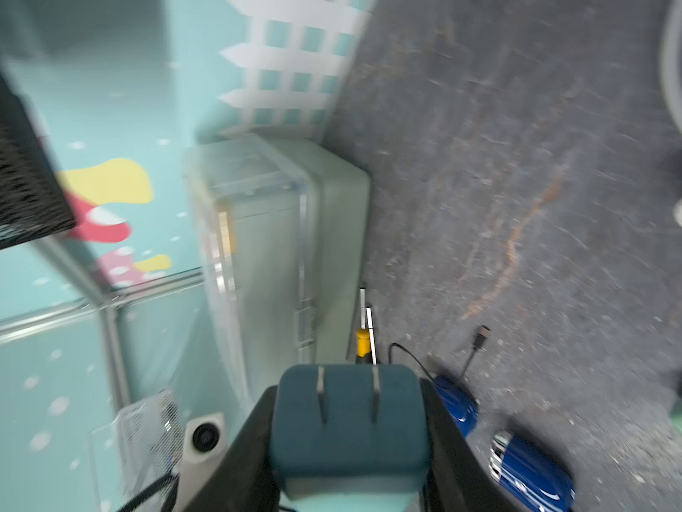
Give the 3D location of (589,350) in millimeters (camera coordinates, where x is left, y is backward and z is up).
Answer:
(-205, -235, -73)

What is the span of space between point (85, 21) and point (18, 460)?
0.727m

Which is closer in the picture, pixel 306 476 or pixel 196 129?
pixel 306 476

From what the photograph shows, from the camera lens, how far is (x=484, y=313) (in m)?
0.308

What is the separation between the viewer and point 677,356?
192 mm

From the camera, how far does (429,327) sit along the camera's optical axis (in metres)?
0.384

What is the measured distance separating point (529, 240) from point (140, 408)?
2.165 ft

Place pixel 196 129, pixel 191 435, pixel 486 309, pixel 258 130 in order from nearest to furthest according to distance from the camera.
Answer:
1. pixel 191 435
2. pixel 486 309
3. pixel 196 129
4. pixel 258 130

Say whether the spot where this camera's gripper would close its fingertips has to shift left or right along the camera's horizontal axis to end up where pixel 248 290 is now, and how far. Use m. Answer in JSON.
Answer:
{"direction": "left", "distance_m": 0.124}

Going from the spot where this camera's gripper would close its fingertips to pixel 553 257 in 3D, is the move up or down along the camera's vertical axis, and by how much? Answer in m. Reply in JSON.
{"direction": "up", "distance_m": 0.047}

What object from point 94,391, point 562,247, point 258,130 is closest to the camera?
point 562,247

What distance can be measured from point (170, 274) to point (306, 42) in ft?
2.049

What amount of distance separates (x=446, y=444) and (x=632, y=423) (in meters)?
0.265

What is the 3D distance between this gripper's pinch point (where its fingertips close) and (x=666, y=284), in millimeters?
236

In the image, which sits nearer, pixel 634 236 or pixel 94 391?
pixel 634 236

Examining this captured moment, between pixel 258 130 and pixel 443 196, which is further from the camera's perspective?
pixel 258 130

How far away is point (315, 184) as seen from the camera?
0.335 m

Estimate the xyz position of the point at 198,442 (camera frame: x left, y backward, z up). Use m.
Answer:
(0.127, -0.261, -0.154)

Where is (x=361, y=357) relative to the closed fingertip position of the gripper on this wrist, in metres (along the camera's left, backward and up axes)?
(-0.035, -0.411, -0.118)

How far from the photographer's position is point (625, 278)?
8.06 inches

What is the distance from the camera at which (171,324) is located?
734mm

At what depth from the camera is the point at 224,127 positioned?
445 mm

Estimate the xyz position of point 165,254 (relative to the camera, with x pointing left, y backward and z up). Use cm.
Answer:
(40.9, -67.3, 0.3)

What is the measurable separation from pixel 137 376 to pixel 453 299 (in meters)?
0.711

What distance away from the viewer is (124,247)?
0.586 metres

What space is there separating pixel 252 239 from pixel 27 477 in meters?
0.655

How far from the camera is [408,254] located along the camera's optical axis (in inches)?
15.08
